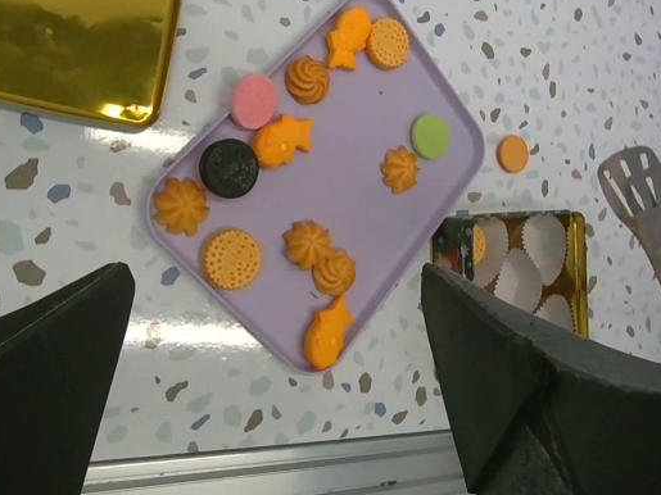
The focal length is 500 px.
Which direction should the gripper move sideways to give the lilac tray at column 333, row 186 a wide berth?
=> left
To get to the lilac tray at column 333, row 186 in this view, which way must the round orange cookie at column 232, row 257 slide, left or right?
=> right
